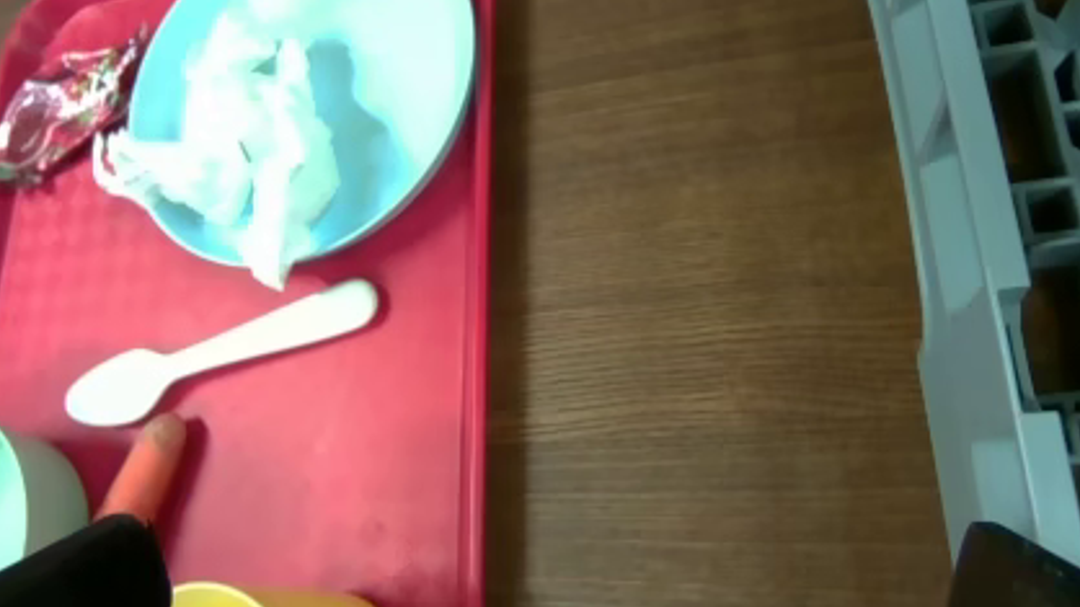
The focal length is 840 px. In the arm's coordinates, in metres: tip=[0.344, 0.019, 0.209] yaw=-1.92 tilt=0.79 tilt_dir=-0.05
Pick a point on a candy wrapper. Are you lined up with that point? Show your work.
Candy wrapper: at (68, 102)
Going straight down, the gripper lands at: (729, 538)
Gap right in the picture ≈ -0.332 m
Gap up in the picture ≈ 0.214 m
Picture right, in the arm's axes = (cos(yaw), sin(yaw)) = (cos(-1.92), sin(-1.92)) = (-0.342, -0.940)
Picture up, in the arm's axes = (-sin(yaw), cos(yaw)) = (0.940, -0.342)
Move = gap right * picture right + gap up * picture up = -0.332 * (-0.342, -0.940) + 0.214 * (0.940, -0.342) = (0.315, 0.239) m
Target = tip + move = (0.344, 0.019) + (0.315, 0.239) = (0.659, 0.258) m
Distance to move = sqrt(0.315^2 + 0.239^2) = 0.395 m
Lined up (within 0.02 m)? 0.395 >= 0.02, so no
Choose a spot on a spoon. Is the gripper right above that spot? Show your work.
Spoon: at (112, 396)
Going straight down, the gripper lands at: (729, 538)
Gap right in the picture ≈ -0.273 m
Gap up in the picture ≈ 0.057 m
Picture right, in the arm's axes = (cos(yaw), sin(yaw)) = (cos(-1.92), sin(-1.92)) = (-0.342, -0.940)
Picture up, in the arm's axes = (-sin(yaw), cos(yaw)) = (0.940, -0.342)
Move = gap right * picture right + gap up * picture up = -0.273 * (-0.342, -0.940) + 0.057 * (0.940, -0.342) = (0.147, 0.237) m
Target = tip + move = (0.344, 0.019) + (0.147, 0.237) = (0.491, 0.256) m
Distance to move = sqrt(0.147^2 + 0.237^2) = 0.279 m
Lined up (within 0.02 m)? 0.279 >= 0.02, so no
